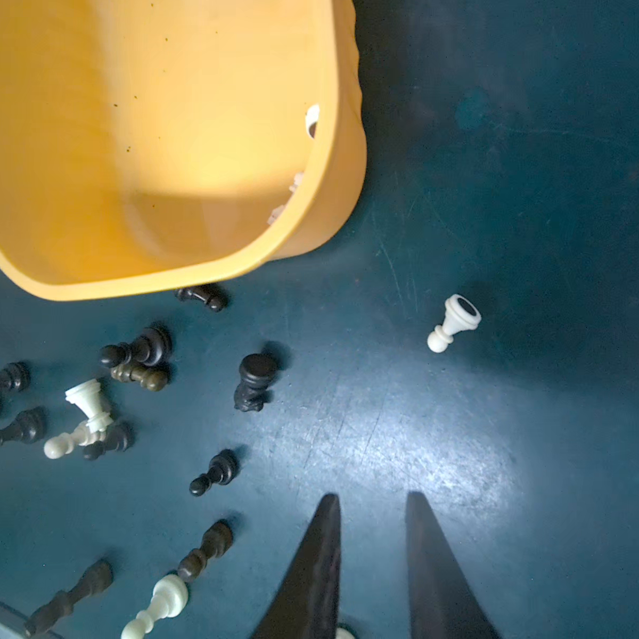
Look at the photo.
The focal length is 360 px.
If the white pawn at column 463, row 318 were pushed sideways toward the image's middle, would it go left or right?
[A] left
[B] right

A

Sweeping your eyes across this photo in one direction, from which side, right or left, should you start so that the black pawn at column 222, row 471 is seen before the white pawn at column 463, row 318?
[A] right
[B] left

B

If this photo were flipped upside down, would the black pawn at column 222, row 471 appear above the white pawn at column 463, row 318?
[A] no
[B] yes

B

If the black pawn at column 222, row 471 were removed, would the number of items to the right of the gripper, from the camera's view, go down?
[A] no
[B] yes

A

